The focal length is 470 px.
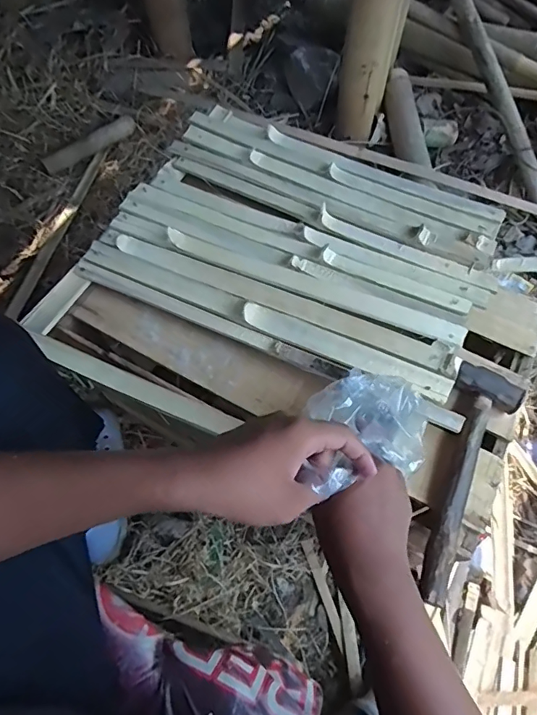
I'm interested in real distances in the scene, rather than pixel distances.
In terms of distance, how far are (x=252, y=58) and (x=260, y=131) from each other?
69.4 centimetres

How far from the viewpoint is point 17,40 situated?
3.683 ft

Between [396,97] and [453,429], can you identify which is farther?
[396,97]

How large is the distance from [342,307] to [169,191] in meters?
0.311

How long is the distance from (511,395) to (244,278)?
358 millimetres

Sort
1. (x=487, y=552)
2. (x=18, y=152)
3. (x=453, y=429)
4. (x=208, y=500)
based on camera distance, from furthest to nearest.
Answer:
1. (x=18, y=152)
2. (x=487, y=552)
3. (x=453, y=429)
4. (x=208, y=500)

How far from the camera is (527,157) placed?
1.068 m

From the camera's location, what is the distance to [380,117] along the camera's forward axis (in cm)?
111.6

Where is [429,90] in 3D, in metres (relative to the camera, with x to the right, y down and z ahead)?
(0.424, -0.705, 1.215)

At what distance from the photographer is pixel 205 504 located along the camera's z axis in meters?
0.317

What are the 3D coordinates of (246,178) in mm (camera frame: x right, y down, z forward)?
(-33, -270, 699)

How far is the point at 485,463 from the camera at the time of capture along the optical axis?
21.26 inches

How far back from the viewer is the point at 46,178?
1059 millimetres

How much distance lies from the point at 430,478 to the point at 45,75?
4.087 feet

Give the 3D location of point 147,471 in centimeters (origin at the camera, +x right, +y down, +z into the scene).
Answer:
(-8.1, 7.6, 31.7)

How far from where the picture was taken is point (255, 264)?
63.0 cm

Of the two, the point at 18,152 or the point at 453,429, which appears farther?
the point at 18,152

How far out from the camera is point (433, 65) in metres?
1.210

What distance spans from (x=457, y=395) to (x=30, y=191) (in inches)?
38.81

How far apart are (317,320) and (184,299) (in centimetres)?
17.4

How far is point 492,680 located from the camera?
0.709 metres

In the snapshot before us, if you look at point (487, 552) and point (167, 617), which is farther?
point (487, 552)

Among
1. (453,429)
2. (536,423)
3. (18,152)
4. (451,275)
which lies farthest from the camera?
(18,152)
